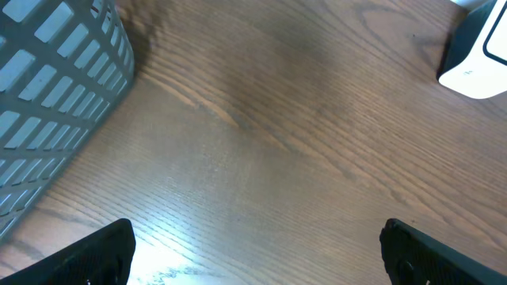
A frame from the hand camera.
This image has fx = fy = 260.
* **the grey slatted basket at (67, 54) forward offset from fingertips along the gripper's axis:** 11.1 centimeters
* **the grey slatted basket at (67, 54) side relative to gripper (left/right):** left
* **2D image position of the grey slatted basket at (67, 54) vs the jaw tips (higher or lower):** higher
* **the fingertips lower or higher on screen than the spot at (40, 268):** higher
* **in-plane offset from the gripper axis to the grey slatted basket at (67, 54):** left: 12.7 centimeters, then up: 5.1 centimeters
